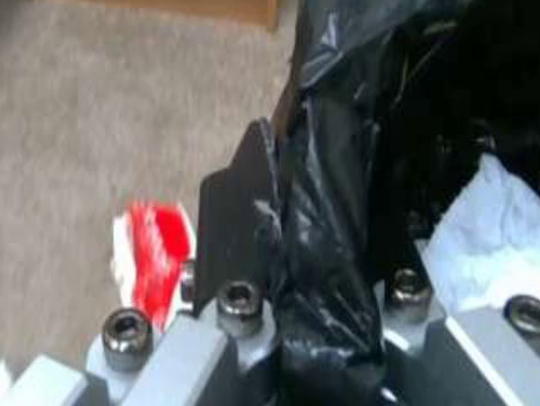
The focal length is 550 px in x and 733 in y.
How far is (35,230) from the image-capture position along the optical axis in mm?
547

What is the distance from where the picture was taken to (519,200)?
0.760 feet

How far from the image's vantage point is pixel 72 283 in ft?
1.689

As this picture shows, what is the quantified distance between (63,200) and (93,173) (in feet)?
0.138

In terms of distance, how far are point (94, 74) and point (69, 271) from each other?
261mm

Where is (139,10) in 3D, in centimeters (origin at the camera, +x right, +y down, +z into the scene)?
(-19.5, -21.5, 80.2)

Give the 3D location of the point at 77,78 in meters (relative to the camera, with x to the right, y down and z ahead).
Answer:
(-0.253, -0.122, 0.700)

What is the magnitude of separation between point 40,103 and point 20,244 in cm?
18.4

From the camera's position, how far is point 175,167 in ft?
2.018

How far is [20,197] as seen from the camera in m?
0.573

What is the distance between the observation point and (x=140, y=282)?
0.462m

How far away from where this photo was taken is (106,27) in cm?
77.2

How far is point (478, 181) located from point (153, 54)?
58.4cm

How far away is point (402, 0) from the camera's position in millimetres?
101

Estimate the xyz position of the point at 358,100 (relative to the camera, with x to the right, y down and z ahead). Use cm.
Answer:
(1.6, -1.4, 10.4)

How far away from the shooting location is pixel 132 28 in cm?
77.4

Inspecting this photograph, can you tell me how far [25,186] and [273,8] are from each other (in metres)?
0.389

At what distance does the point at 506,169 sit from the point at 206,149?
1.393ft
